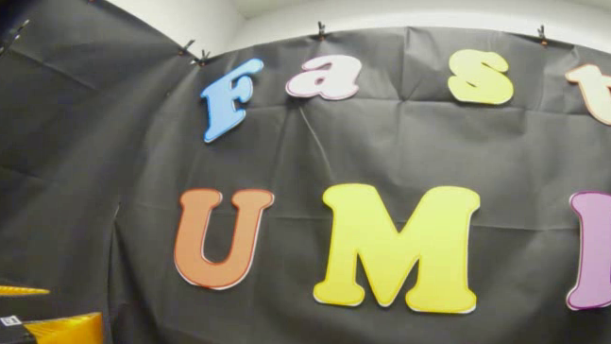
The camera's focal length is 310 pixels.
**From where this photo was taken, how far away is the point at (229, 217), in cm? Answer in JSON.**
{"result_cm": 74.6}

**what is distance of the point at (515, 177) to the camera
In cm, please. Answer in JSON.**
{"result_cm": 54.9}

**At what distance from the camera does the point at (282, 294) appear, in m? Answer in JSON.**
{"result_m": 0.622}

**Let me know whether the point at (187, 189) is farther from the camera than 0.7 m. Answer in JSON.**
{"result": true}

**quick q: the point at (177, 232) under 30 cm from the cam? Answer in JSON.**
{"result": false}

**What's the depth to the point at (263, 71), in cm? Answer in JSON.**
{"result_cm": 97.7}

